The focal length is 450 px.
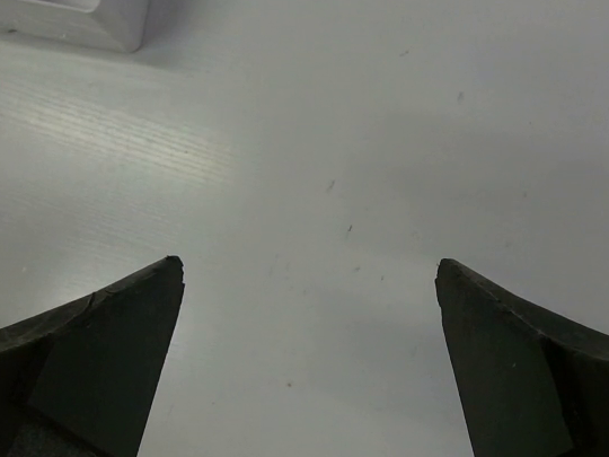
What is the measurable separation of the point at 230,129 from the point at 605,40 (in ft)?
0.97

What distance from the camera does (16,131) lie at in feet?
1.09

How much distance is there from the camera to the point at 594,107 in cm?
32.6

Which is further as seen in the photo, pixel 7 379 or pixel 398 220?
pixel 398 220

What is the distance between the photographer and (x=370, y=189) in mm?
330

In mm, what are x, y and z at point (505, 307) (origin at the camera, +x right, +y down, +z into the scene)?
(45, 18, 98)

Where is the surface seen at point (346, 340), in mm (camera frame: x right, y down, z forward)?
(32, 83, 333)

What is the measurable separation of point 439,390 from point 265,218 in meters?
0.18

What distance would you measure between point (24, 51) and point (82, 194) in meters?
0.12

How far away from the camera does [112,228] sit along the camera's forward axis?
1.096ft

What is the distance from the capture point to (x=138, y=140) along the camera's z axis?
0.33 m

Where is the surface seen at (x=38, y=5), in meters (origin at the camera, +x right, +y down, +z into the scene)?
(-0.158, -0.133, 0.263)

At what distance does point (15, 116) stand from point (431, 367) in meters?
0.36

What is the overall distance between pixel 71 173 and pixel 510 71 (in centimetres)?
34.0

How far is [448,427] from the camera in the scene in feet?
1.09

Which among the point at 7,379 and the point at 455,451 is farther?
the point at 455,451

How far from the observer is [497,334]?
0.10 metres

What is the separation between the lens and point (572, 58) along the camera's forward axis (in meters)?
0.33

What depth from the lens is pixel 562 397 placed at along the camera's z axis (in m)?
0.07

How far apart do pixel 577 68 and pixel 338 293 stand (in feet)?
0.83
